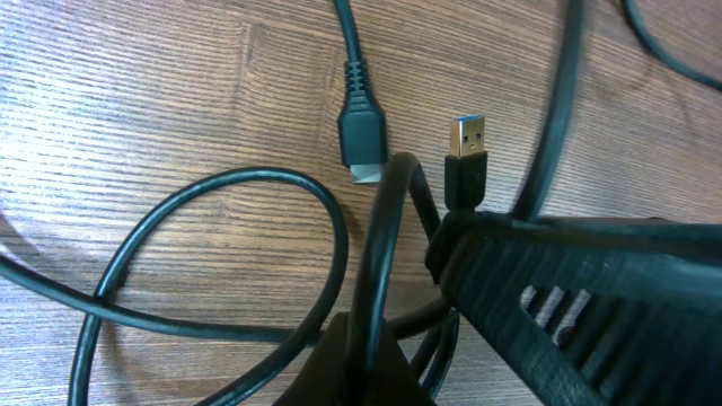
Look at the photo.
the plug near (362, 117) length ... 54 millimetres.
